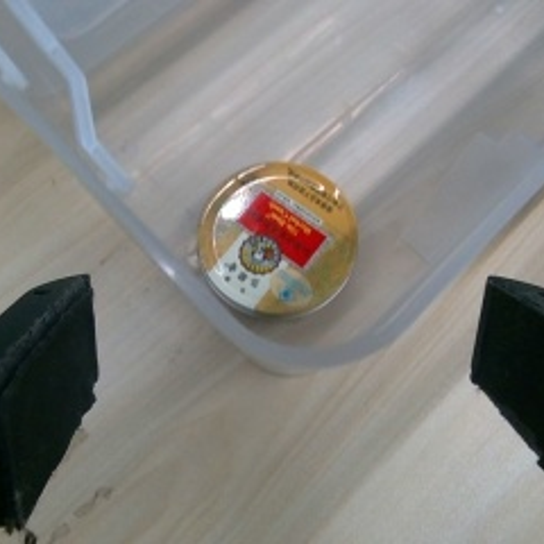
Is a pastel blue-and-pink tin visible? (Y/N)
N
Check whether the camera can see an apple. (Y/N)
N
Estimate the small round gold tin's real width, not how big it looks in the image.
6.7 centimetres
